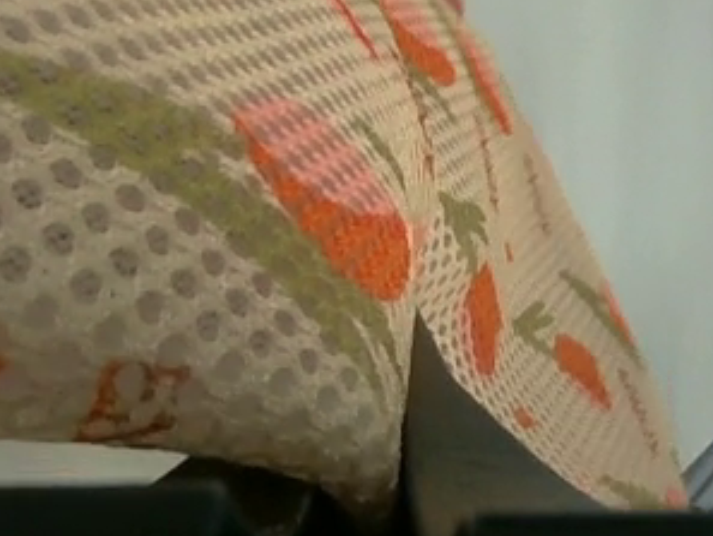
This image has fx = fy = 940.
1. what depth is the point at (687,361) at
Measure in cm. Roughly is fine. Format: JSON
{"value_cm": 61}
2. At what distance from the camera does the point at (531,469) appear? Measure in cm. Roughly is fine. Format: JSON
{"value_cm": 9}
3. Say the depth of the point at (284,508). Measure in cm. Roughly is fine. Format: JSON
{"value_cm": 8}
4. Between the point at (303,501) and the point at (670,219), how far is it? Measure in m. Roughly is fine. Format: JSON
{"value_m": 0.52}
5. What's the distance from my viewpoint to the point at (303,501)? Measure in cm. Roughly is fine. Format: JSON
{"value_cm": 8}
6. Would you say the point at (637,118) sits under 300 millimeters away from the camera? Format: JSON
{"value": false}
